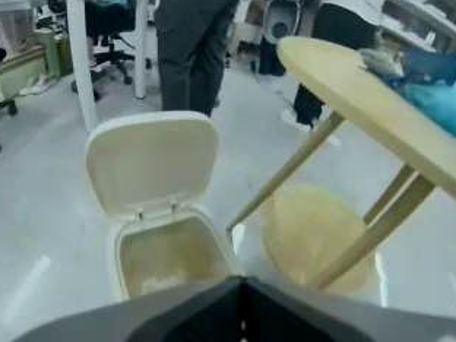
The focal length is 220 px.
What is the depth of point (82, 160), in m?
0.942
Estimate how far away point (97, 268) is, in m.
0.639
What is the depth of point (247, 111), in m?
1.644
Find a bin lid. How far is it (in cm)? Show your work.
Position in the image: (146, 164)
Endpoints: (88, 172), (215, 156)
Apparent size = sqrt((215 - 88)^2 + (172 - 156)^2) = 128 px
Real size: about 18.0 cm
Distance = focal length * real size / apparent size = 220 * 18.0 / 128 = 30.9 cm
